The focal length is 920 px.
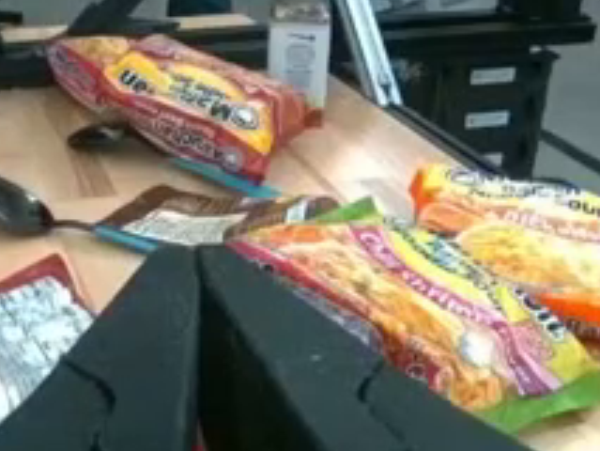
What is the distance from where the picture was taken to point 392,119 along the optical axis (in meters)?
0.709

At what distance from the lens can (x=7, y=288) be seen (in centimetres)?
37.1

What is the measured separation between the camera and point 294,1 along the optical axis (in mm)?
646

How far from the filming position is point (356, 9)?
0.752 metres

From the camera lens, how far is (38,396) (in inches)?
2.66

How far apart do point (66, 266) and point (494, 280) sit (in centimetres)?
19.9

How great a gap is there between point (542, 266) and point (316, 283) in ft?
0.416

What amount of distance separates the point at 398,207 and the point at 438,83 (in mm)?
336

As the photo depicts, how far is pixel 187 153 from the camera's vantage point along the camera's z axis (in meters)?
0.576

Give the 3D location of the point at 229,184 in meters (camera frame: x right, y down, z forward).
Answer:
(-0.045, -0.026, 0.566)

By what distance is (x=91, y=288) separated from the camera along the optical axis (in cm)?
45.7

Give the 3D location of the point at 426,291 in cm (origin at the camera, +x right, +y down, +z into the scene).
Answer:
(5.0, 2.6, 40.2)

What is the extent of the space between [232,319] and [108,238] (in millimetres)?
429

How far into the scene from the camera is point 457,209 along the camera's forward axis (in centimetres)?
49.5

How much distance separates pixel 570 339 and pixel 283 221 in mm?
148

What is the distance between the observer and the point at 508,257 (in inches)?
18.15

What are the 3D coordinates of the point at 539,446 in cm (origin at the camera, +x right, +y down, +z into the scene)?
(9.0, 8.5, 39.3)
